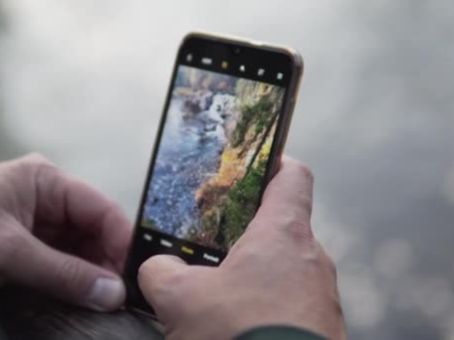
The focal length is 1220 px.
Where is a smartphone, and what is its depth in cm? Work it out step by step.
Position in the image: (213, 150)
Edge pixels: (145, 311), (257, 43)
Size in the image = √((257 - 145)² + (311 - 43)²) = 290 px
Actual size ≈ 15.0 cm
Depth = focal length · actual size / size in the image = 1220 · 15.0 / 290 = 63.1 cm
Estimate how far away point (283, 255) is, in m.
0.531
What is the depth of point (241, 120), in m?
0.617
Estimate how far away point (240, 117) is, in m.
0.618
